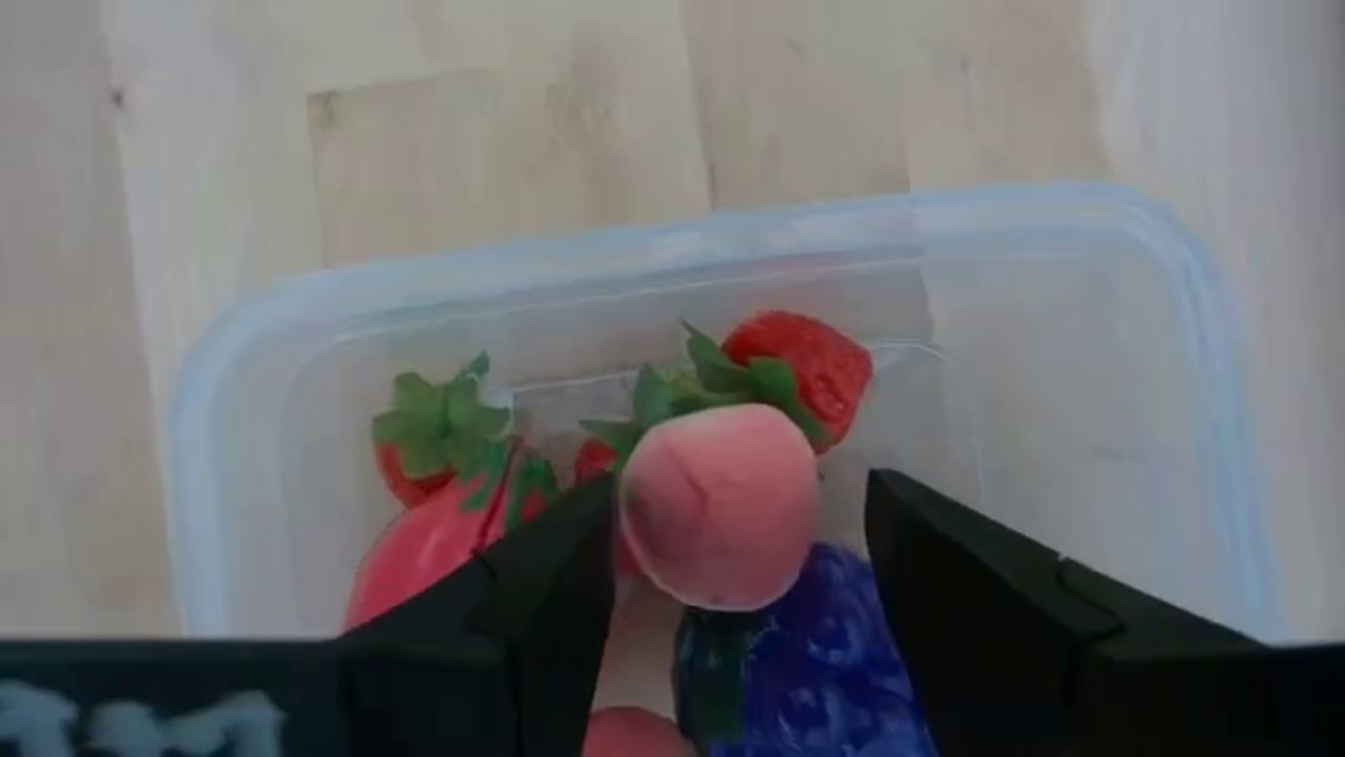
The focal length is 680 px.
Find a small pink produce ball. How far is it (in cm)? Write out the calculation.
Location: (721, 495)
Edges: (719, 408), (719, 608)
Size in pixels = 608 - 408 = 200 px
Physical size ≈ 3.2 cm
Depth = focal length * physical size / size in pixels = 680 * 3.2 / 200 = 10.9 cm
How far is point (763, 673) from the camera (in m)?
0.113
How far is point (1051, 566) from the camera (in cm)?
7.1
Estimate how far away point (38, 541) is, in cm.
16.2
